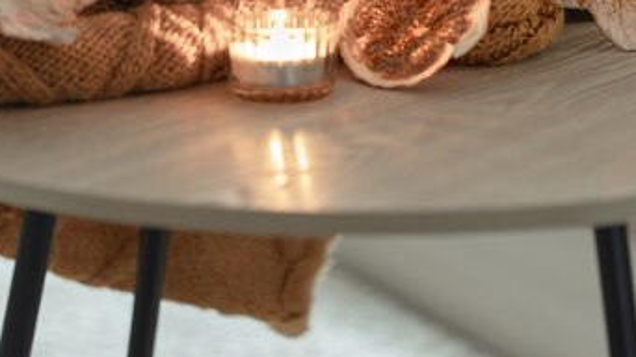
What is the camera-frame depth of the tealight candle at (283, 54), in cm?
144.1
